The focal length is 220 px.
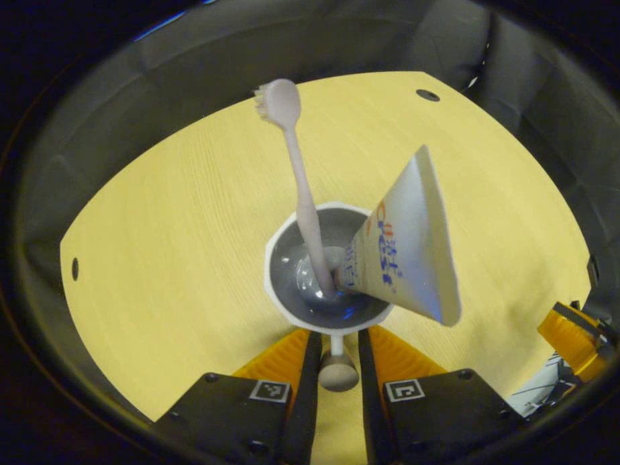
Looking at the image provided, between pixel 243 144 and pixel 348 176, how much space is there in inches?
6.82

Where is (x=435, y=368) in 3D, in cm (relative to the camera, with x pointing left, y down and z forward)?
(-5.9, 7.7, 7.0)

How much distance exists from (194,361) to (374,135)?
45.3 cm

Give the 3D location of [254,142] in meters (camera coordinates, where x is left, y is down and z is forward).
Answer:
(0.089, -0.156, 0.295)

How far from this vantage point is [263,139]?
0.296 meters

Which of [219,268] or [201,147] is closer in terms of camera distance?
[219,268]

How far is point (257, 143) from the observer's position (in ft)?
0.964

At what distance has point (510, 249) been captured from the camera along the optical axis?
0.699ft

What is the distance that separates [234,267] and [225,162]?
0.577 ft

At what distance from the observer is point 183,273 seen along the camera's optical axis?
0.785ft

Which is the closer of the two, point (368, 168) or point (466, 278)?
point (466, 278)

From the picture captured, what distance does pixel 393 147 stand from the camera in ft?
0.916

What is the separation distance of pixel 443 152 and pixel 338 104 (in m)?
0.207

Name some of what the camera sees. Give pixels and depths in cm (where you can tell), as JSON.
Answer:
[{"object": "toothpaste", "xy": [406, 251]}, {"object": "toothbrush", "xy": [299, 184]}, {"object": "wooden desktop", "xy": [172, 244], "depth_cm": 25.3}]

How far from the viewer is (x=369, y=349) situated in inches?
3.98

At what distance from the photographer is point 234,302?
22.6 cm

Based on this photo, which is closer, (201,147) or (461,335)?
(461,335)

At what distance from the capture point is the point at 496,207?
23.9 centimetres
